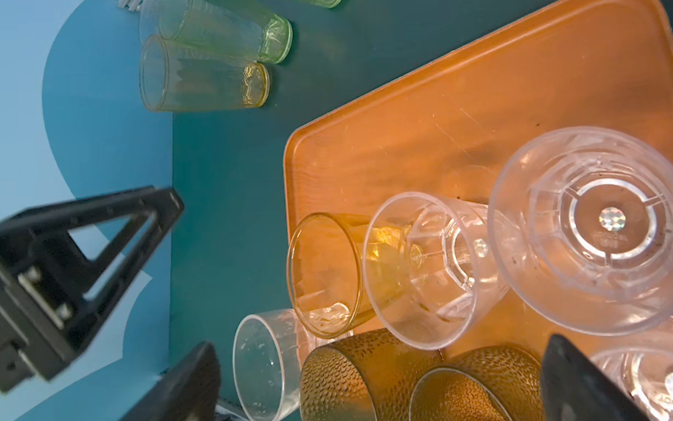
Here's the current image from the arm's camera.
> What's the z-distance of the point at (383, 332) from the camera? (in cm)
29.5 centimetres
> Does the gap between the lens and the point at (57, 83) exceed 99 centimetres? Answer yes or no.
no
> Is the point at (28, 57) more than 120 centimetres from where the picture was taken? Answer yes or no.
no
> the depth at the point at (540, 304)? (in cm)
17.4 centimetres
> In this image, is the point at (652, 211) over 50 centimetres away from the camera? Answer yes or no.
no
